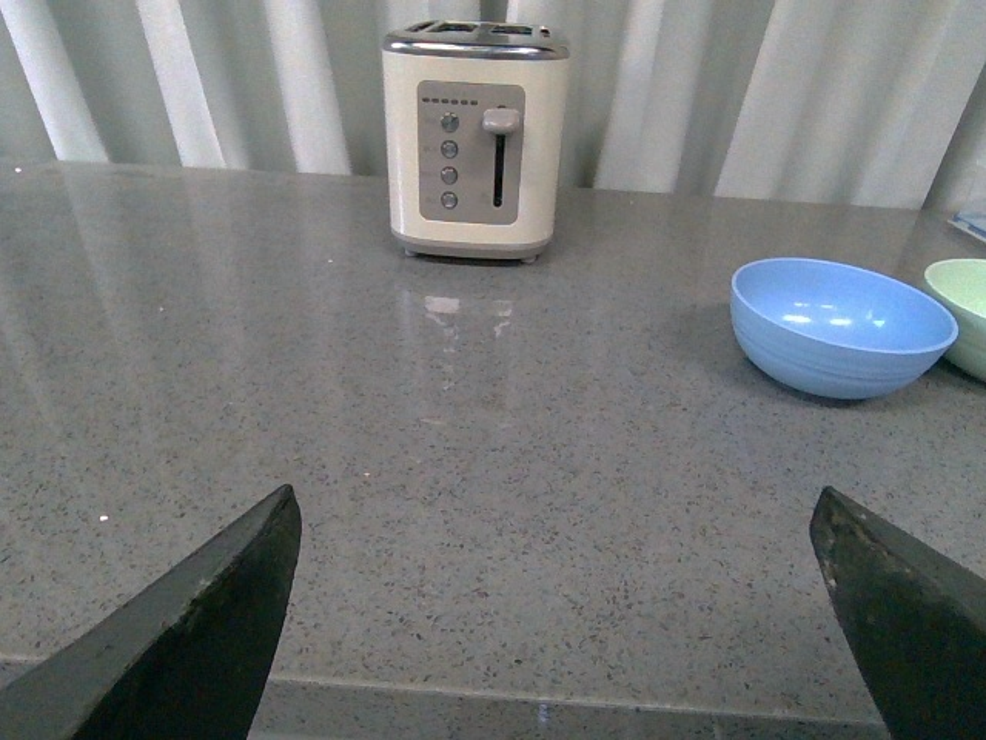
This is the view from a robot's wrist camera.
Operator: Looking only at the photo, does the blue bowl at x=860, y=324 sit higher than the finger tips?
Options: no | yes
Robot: yes
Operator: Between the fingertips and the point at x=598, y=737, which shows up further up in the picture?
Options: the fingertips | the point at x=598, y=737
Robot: the fingertips
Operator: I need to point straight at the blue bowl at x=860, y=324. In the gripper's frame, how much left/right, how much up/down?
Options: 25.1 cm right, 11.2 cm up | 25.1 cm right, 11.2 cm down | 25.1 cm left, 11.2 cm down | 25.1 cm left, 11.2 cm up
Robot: 25.1 cm right, 11.2 cm down
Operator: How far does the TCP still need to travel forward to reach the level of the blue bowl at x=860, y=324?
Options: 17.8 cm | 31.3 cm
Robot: 31.3 cm
